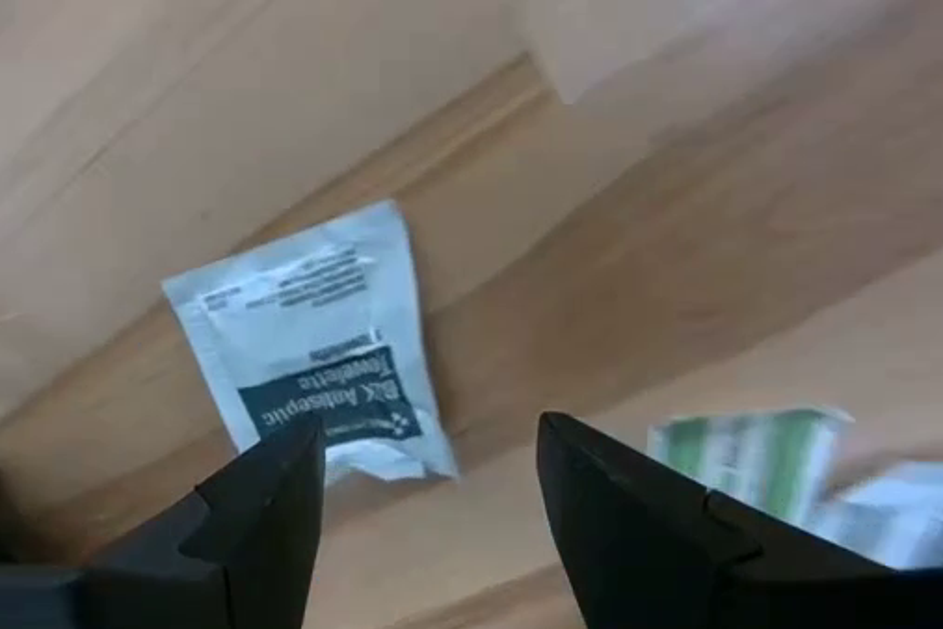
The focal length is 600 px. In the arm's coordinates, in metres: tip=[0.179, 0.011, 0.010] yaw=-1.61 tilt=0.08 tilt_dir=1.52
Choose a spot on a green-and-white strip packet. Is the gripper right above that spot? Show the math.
Green-and-white strip packet: at (757, 455)
Going straight down, the gripper lands at: (438, 409)
Offset right in the image ≈ 0.064 m
Offset up in the image ≈ -0.008 m
Image right, in the arm's axes = (cos(yaw), sin(yaw)) = (cos(-1.61), sin(-1.61)) = (-0.039, -0.999)
Image up, in the arm's axes = (-sin(yaw), cos(yaw)) = (0.999, -0.039)
Move = offset right × image right + offset up × image up = 0.064 × (-0.039, -0.999) + (-0.008) × (0.999, -0.039) = (-0.010, -0.064) m
Goal = tip + move = (0.179, 0.011) + (-0.010, -0.064) = (0.169, -0.053) m
Distance to move = √((-0.010)² + (-0.064)²) = 0.065 m
Lined up (within 0.02 m)? 0.065 ≥ 0.02, so no
